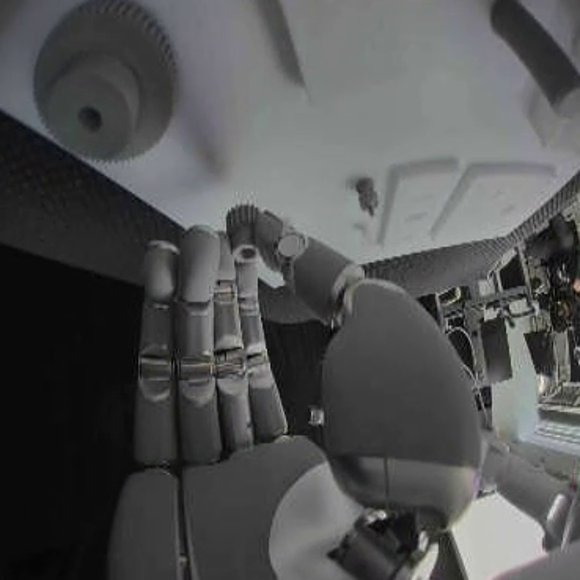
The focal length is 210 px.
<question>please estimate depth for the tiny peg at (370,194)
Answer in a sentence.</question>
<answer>The tiny peg at (370,194) lies at roughly 5.4 inches from the camera.</answer>
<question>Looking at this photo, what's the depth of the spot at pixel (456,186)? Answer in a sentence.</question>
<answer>In this image, the depth of the spot at pixel (456,186) is roughly 5.3 inches.</answer>
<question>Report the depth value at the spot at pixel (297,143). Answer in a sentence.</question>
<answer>The camera sees the spot at pixel (297,143) at a depth of 4.3 inches.</answer>
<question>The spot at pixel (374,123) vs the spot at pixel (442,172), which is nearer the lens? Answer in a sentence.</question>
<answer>Of the spot at pixel (374,123) and the spot at pixel (442,172), the shallower in depth is the spot at pixel (374,123).</answer>
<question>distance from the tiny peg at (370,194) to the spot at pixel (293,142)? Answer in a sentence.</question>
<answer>The actual distance between the tiny peg at (370,194) and the spot at pixel (293,142) is close to 2.5 inches.</answer>
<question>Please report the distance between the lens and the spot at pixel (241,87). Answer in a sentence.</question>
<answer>The spot at pixel (241,87) lies at roughly 3.0 inches from the camera.</answer>
